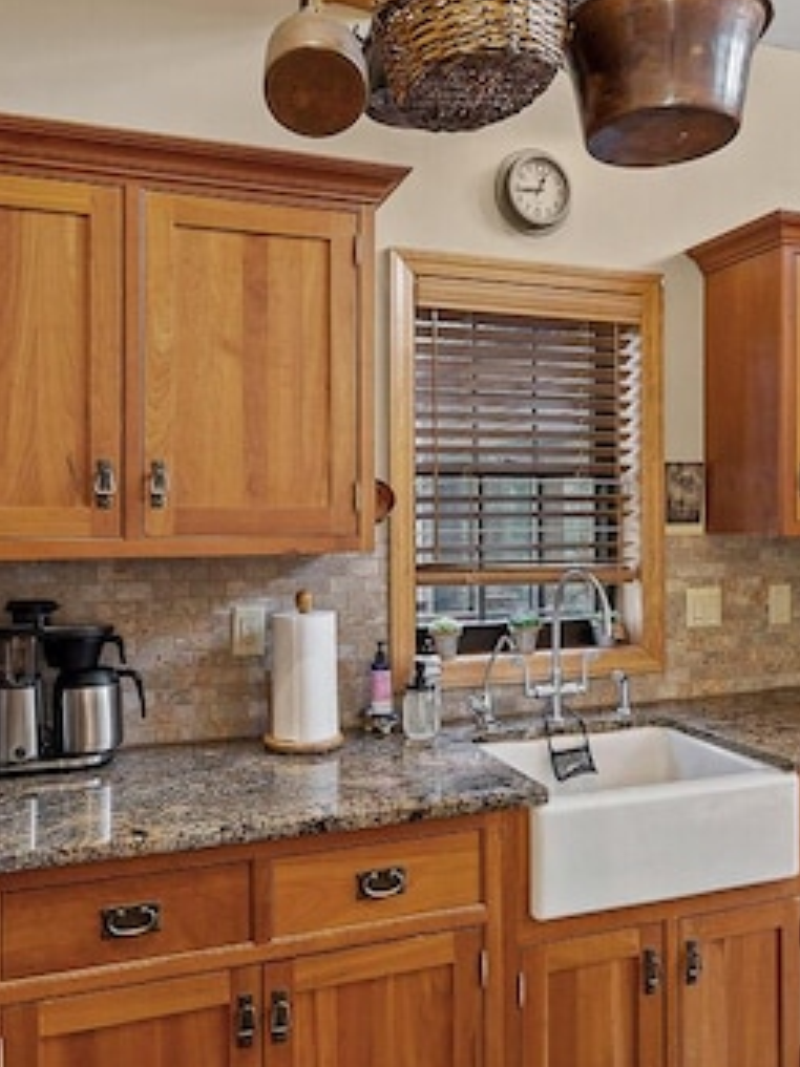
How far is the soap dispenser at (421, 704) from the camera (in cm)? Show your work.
Edges: (421, 656), (421, 742)
True size ≈ 21.4 cm
Size in the image = 742 - 656 = 86 px
Focal length ≈ 990 px
Depth = focal length × true size / size in the image = 990 × 21.4 / 86 = 246.3 cm
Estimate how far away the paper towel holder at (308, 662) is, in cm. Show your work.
Edges: (304, 590), (303, 754)
True size ≈ 37.4 cm
Size in the image = √((304 - 303)² + (754 - 590)²) = 164 px
Depth = focal length × true size / size in the image = 990 × 37.4 / 164 = 225.8 cm
